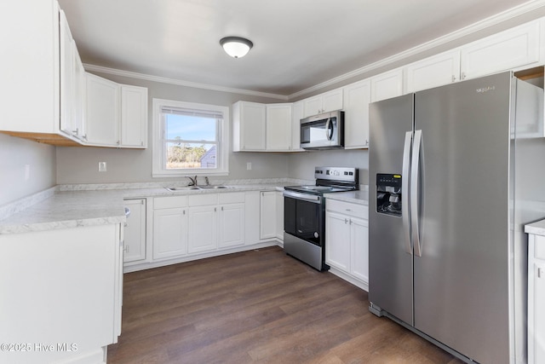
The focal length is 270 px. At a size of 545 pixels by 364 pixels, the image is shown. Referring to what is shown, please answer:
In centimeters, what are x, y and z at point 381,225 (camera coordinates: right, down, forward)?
(87, 34, 216)

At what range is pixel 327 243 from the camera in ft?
10.1

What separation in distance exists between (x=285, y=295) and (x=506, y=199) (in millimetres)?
1884

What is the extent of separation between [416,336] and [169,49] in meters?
3.41

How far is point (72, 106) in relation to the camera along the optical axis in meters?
1.92

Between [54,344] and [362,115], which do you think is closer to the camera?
[54,344]

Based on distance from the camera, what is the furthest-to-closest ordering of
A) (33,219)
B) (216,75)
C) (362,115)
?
(216,75) → (362,115) → (33,219)

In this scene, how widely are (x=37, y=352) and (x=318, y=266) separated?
2459 millimetres

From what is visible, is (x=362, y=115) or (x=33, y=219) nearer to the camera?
(x=33, y=219)

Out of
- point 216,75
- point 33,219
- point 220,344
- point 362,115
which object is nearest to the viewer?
point 33,219

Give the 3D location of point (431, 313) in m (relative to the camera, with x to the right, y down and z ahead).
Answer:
(1.07, 0.89, 1.84)

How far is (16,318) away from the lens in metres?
1.47

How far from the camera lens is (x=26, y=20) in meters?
1.41

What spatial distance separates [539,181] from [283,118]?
307 centimetres

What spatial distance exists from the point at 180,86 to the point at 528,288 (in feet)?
13.5

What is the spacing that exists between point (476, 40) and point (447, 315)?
85.2 inches

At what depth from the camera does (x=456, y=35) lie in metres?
2.49

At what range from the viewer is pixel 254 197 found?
389cm

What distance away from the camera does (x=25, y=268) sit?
1.49m

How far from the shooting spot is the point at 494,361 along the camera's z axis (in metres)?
1.56

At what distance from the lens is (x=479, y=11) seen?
216cm

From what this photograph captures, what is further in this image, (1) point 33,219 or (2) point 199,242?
(2) point 199,242

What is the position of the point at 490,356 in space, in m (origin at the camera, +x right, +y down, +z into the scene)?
(1.26, 1.01, 1.57)
